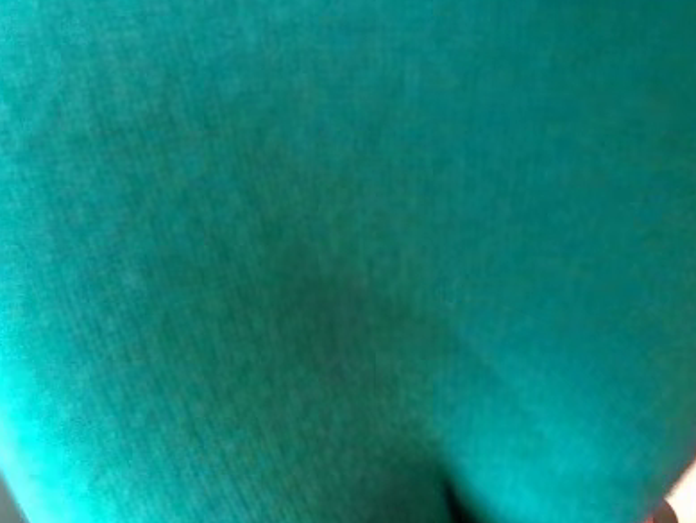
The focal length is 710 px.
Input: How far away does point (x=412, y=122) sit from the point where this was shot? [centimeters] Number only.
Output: 5.2
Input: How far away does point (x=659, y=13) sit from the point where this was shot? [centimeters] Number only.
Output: 5.1
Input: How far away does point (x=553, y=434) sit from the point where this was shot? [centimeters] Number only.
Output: 6.2
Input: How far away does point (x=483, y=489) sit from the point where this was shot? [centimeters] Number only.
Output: 6.3
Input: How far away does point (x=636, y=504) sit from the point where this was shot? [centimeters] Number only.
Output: 6.5
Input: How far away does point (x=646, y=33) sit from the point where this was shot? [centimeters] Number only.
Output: 5.2
